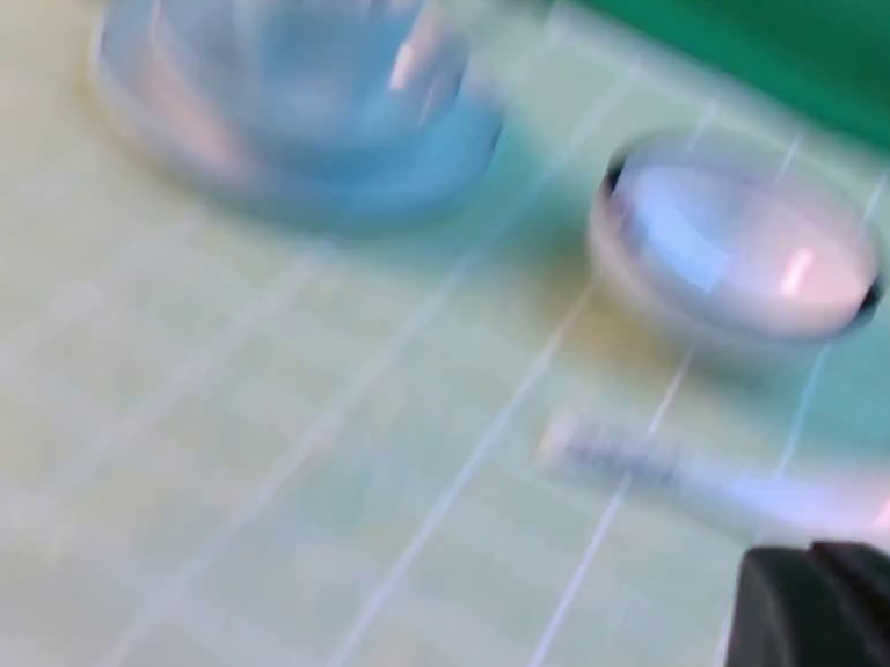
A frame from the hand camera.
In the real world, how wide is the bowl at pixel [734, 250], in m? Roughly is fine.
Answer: Approx. 0.10 m.
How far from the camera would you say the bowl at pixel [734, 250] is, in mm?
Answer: Approx. 395 mm.
